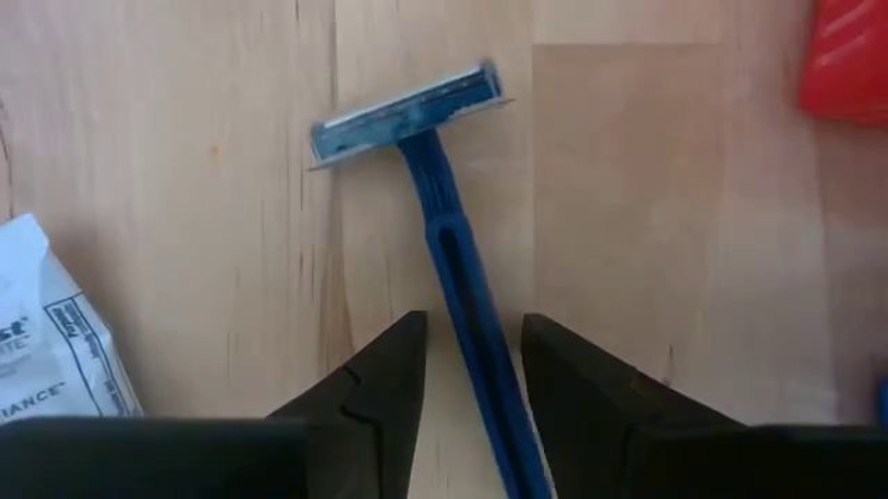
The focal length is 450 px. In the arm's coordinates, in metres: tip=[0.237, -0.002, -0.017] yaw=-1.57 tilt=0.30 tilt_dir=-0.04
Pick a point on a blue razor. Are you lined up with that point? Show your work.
Blue razor: pixel (440, 243)
Spot straight below the gripper: (485, 328)
Offset right in the picture ≈ -0.011 m
Offset up in the picture ≈ 0.021 m
Picture right, in the arm's axes = (cos(yaw), sin(yaw)) = (cos(-1.57), sin(-1.57)) = (0.001, -1.000)
Picture up, in the arm's axes = (-sin(yaw), cos(yaw)) = (1.000, 0.001)
Move = offset right · picture right + offset up · picture up = -0.011 · (0.001, -1.000) + 0.021 · (1.000, 0.001) = (0.021, 0.011) m
New position = tip + move = (0.237, -0.002) + (0.021, 0.011) = (0.258, 0.009) m
Distance to move = √(0.021² + 0.011²) = 0.024 m
Lined up (within 0.02 m)? 0.024 ≥ 0.02, so no
